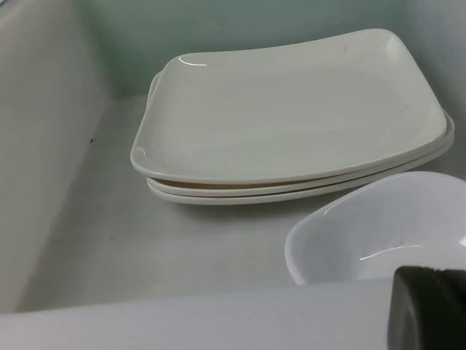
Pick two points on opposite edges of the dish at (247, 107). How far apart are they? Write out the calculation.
Physical size: about 22.9 cm
Edge pixels: (137, 132), (431, 91)
Apparent size = sqrt((431 - 137)^2 + (132 - 91)^2) = 297 px
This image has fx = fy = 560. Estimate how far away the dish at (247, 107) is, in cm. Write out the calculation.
Depth = focal length * physical size / apparent size = 560 * 22.9 / 297 = 43.2 cm
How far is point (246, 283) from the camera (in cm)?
34.3
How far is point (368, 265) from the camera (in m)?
0.287
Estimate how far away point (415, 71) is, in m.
0.455
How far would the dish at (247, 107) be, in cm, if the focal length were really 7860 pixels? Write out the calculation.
Depth = focal length * physical size / apparent size = 7860 * 22.9 / 297 = 606.0 cm
